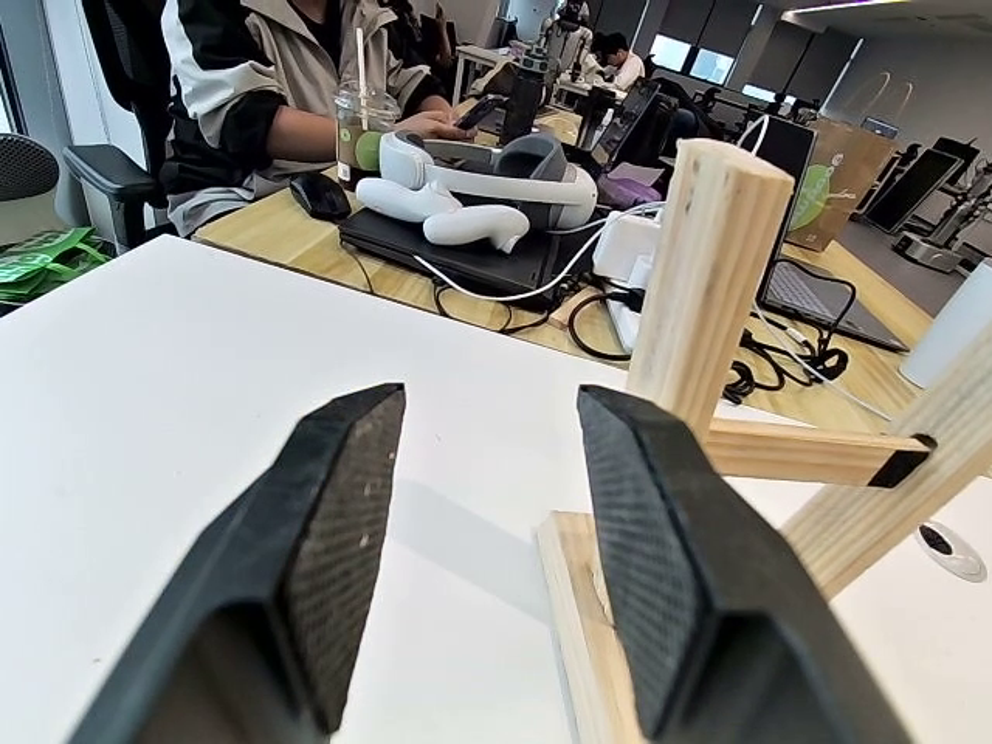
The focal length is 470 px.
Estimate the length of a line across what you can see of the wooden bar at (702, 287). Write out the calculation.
True span: about 3.1 cm
Opposite edges: (653, 272), (751, 303)
Span in the image = sqrt((751 - 653)^2 + (303 - 272)^2) = 103 px
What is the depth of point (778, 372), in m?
0.586
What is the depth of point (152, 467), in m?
0.270
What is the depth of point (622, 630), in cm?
7.1
